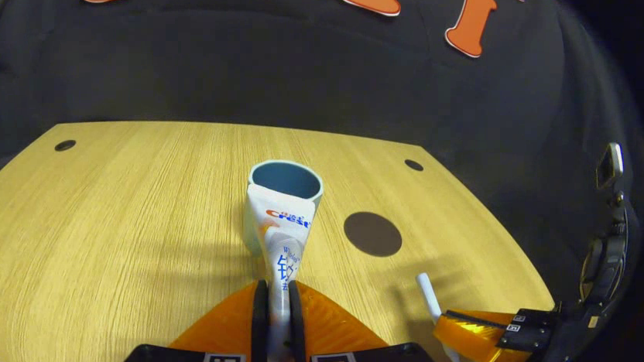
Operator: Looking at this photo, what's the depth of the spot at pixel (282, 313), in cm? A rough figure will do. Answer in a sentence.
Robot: The spot at pixel (282, 313) has a depth from the camera of 10 cm.
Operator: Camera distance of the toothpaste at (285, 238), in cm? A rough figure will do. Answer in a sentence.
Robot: The camera sees the toothpaste at (285, 238) at a depth of 15 cm.
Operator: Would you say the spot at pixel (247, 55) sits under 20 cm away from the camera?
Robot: Nope
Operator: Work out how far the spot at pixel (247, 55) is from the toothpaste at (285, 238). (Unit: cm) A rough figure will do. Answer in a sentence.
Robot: distance from the spot at pixel (247, 55) to the toothpaste at (285, 238) is roughly 35 cm
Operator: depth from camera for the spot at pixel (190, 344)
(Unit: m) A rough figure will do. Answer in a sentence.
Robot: The depth of the spot at pixel (190, 344) is 0.06 m.
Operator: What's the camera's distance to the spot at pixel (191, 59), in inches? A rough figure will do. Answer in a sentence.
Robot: Relative to the camera, the spot at pixel (191, 59) sits at a depth of 12 in.
